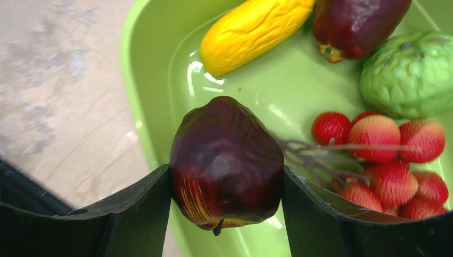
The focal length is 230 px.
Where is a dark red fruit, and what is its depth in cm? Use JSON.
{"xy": [226, 155], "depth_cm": 11.4}
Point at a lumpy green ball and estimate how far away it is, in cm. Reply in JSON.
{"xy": [411, 72], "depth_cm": 17.2}
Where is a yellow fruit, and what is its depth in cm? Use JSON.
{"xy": [256, 32], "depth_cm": 20.1}
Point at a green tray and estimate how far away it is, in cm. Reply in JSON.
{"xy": [143, 80], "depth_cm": 19.1}
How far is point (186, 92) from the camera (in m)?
0.248
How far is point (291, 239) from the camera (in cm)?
11.5
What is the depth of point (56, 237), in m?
0.047
